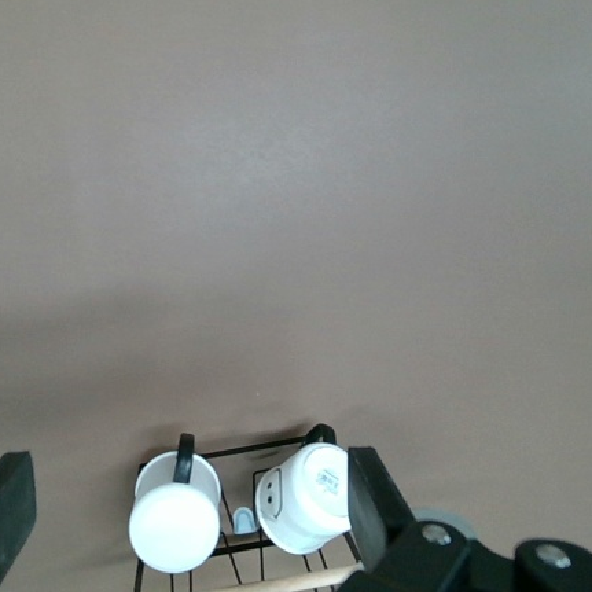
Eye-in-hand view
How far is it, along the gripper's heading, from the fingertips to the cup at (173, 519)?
Approximately 0.342 meters.

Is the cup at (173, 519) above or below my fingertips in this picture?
Below.

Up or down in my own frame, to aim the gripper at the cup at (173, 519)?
Down.

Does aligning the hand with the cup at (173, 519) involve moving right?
Nope.

